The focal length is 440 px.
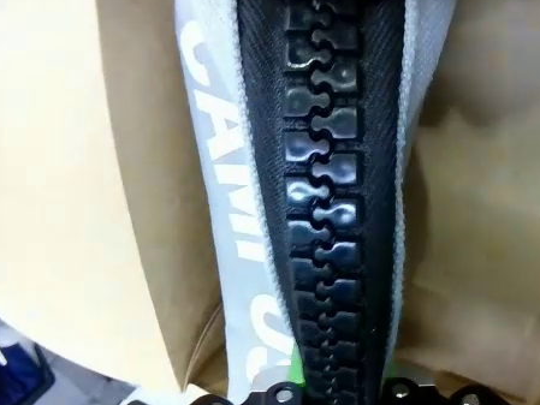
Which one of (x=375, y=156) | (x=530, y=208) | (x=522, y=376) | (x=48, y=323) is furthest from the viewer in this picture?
(x=48, y=323)

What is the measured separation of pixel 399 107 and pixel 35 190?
0.515 feet

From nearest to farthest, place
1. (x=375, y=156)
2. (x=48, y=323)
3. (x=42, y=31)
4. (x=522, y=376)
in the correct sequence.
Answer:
(x=375, y=156) → (x=42, y=31) → (x=522, y=376) → (x=48, y=323)

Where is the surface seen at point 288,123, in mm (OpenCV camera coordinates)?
(3, -14, 75)

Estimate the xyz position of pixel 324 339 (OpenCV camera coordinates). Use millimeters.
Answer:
(11, 28, 87)

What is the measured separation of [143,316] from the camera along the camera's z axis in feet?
0.61

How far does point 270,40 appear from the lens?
75mm

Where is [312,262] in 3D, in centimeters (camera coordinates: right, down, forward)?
(0.8, 1.1, 8.1)

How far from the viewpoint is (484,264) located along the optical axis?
18.1cm

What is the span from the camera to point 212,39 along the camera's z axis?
0.09m

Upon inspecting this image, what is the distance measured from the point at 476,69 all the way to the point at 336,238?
0.11 metres

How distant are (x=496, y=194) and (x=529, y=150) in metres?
0.02

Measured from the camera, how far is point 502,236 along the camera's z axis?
17.0 centimetres

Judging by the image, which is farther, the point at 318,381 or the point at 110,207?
the point at 110,207

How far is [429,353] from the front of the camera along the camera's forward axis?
223 mm

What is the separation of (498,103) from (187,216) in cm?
13.4

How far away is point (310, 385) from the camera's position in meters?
0.09

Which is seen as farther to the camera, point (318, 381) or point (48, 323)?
point (48, 323)

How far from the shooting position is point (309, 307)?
8.5 cm

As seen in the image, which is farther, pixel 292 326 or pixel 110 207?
pixel 110 207

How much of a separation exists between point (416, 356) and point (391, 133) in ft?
0.63

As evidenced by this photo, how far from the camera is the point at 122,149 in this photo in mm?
146

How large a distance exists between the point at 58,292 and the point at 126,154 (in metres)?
0.10
